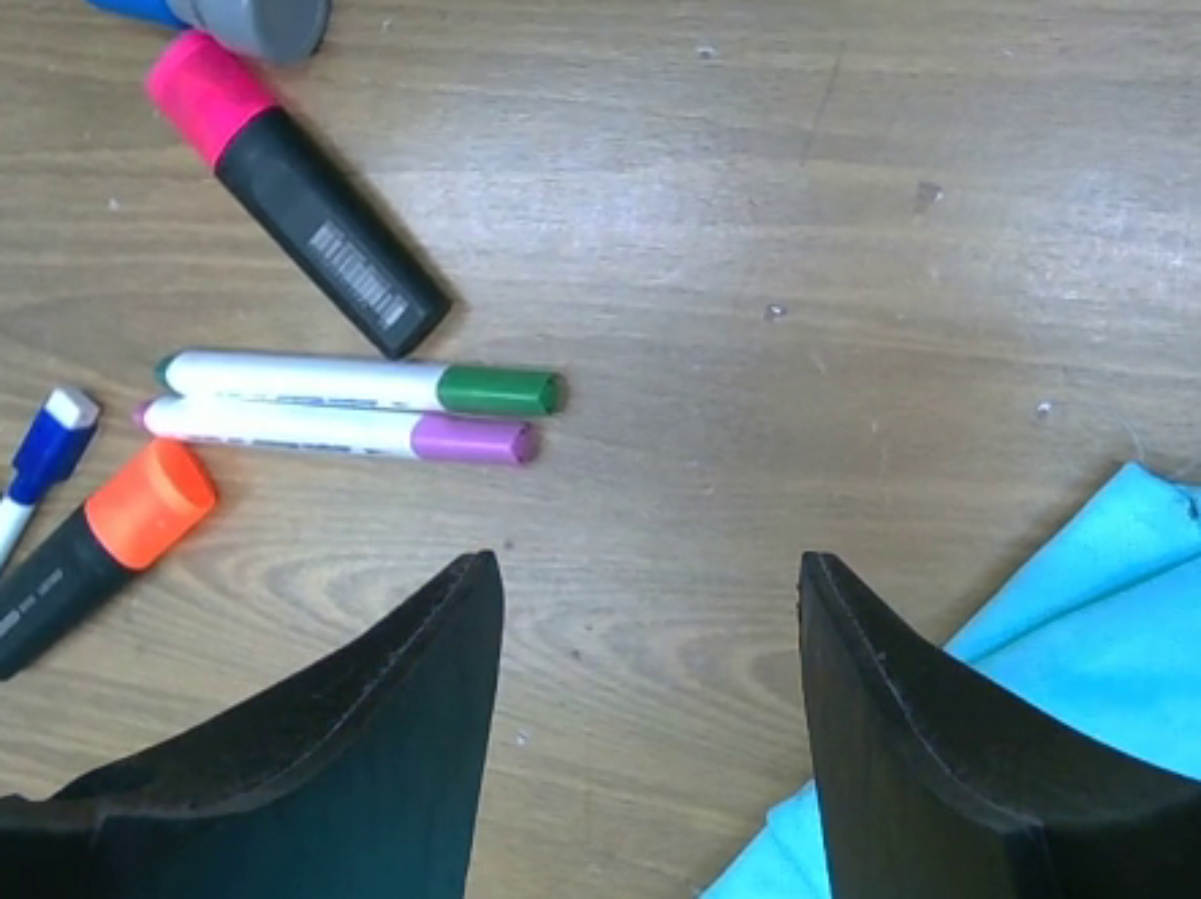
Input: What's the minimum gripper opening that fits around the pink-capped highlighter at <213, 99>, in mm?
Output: Roughly 26 mm
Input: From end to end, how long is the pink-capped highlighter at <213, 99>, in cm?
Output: Roughly 10.7 cm
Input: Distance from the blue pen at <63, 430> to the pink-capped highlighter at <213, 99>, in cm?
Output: Roughly 11.2 cm
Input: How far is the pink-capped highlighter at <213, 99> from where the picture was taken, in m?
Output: Roughly 0.289 m
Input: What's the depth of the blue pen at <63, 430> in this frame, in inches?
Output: Roughly 12.6 in
